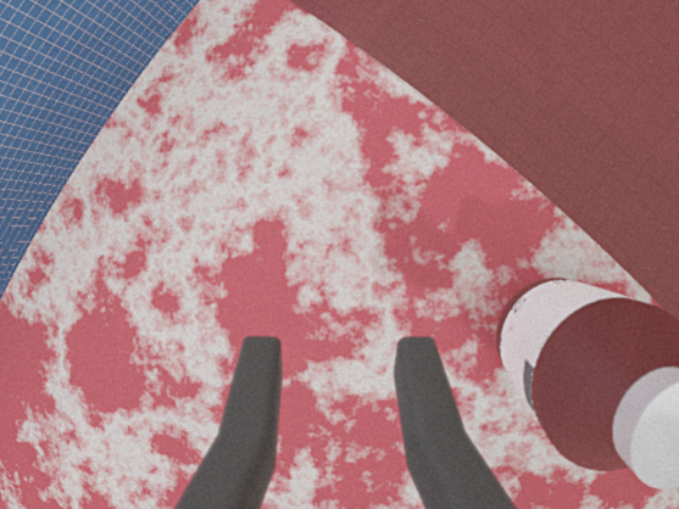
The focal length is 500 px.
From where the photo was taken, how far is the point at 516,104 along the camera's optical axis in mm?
940

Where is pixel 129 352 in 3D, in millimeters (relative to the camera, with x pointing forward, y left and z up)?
(269, 121, -57)

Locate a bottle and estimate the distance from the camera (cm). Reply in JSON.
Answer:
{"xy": [612, 381], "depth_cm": 12.2}

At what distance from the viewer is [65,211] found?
0.272 m

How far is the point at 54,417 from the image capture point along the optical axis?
281mm

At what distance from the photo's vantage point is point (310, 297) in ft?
0.823

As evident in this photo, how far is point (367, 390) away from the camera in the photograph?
248 millimetres

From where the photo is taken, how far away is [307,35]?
0.807 feet

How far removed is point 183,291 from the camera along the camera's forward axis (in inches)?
10.30

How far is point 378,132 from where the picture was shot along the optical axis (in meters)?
0.243

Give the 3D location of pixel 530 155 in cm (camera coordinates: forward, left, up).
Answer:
(94.0, -38.3, 19.7)
